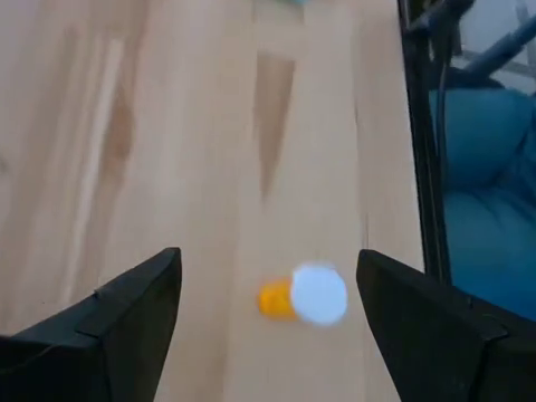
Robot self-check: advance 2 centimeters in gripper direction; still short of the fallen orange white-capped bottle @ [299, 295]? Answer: yes
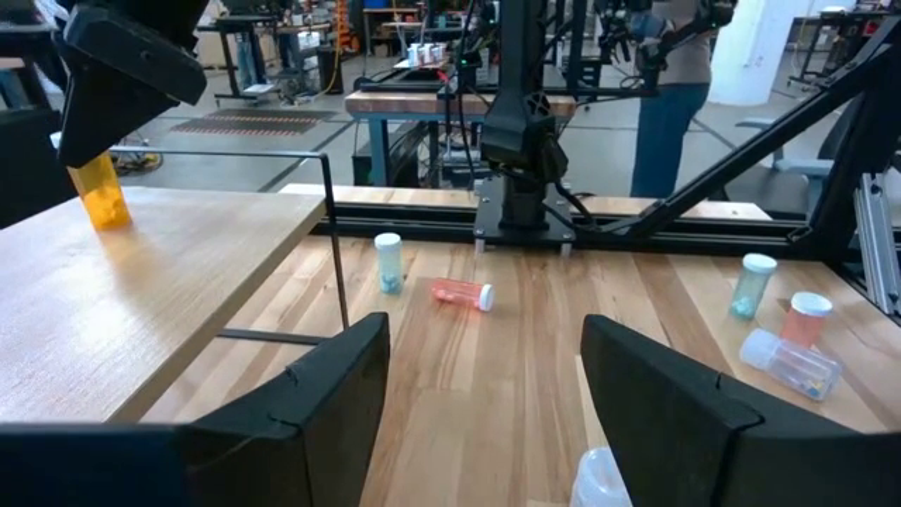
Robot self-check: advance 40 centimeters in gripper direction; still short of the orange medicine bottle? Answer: no
